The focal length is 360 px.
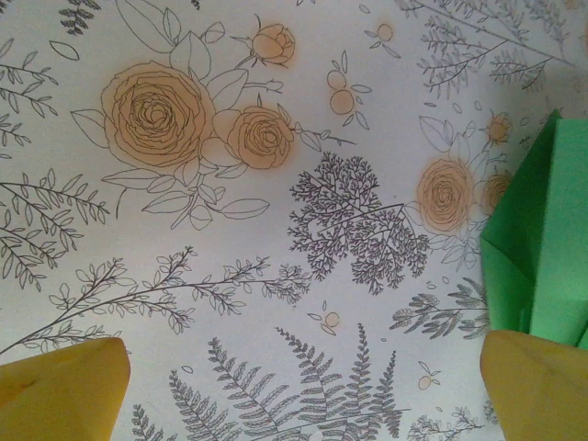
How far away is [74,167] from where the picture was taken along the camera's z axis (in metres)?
0.126

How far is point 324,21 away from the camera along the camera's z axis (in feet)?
0.521

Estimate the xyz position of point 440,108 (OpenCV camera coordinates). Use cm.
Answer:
(7.6, -5.9, 18.8)

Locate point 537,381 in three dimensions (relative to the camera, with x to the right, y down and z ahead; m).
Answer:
(0.049, 0.033, 0.073)

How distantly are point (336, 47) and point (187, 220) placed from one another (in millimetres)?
102

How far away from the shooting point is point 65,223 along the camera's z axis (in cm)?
12.6

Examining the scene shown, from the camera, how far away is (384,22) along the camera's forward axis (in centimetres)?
17.1

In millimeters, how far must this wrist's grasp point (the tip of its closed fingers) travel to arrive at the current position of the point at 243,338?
68

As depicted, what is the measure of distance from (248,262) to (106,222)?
0.187 ft

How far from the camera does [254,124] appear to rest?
0.150 meters

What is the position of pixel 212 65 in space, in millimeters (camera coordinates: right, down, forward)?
(-34, -62, 142)

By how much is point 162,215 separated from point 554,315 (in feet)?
0.633

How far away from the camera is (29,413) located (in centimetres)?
6.3

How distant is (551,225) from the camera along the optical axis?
0.565 ft

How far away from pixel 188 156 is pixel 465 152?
0.483 feet

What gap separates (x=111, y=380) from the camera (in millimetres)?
87

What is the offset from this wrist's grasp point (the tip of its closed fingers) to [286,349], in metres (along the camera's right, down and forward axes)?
(-0.007, 0.024, 0.069)

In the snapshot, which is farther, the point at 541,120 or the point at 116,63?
the point at 541,120

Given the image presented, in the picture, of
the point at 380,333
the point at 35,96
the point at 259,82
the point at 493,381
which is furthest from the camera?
the point at 380,333

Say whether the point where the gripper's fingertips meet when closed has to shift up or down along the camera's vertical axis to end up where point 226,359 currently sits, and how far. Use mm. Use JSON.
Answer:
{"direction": "down", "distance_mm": 25}

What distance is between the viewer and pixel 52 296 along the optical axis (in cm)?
12.6

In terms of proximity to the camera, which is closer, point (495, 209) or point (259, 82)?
point (259, 82)

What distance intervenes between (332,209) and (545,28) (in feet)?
0.594

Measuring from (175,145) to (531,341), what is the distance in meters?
0.130

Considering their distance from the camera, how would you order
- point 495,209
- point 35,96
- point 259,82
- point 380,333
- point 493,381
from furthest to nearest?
point 495,209 > point 380,333 > point 259,82 > point 35,96 > point 493,381

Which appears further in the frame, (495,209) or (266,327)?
(495,209)

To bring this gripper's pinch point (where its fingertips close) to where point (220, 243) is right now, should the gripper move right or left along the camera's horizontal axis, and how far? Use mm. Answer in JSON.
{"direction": "left", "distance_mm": 33}
